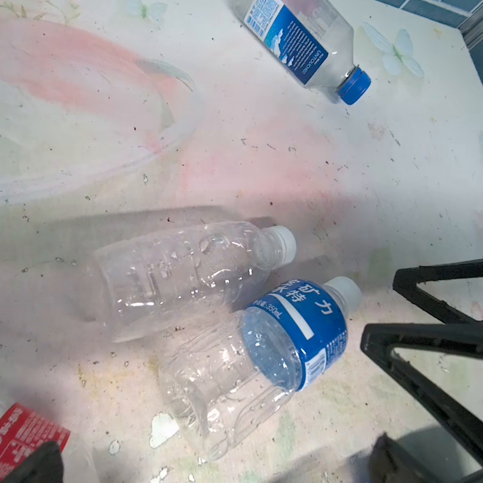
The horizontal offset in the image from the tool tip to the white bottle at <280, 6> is 6.9 centimeters right.
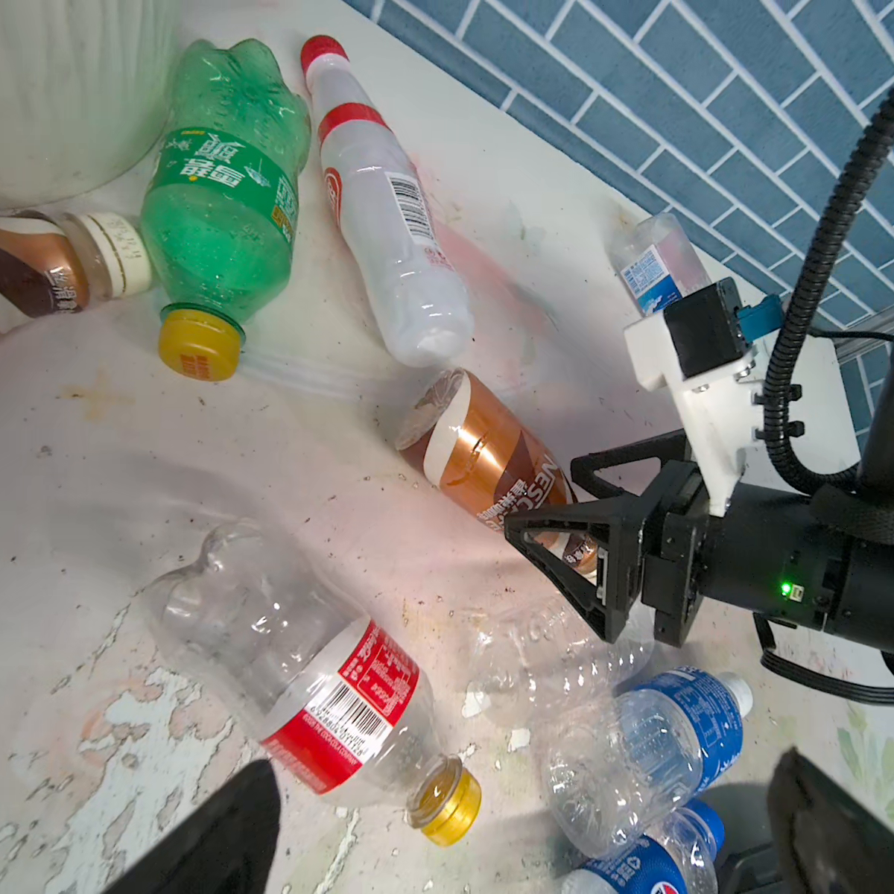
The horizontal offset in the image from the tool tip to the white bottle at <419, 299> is 5.3 centimeters left.
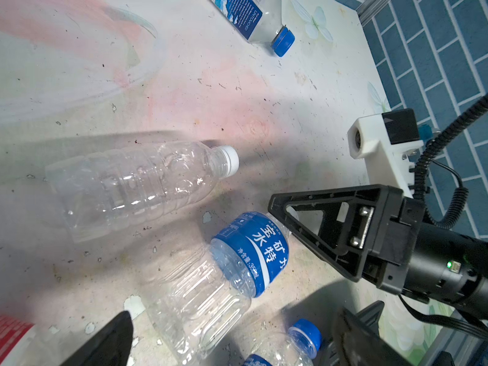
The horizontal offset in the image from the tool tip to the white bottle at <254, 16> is 3.5 centimeters right.
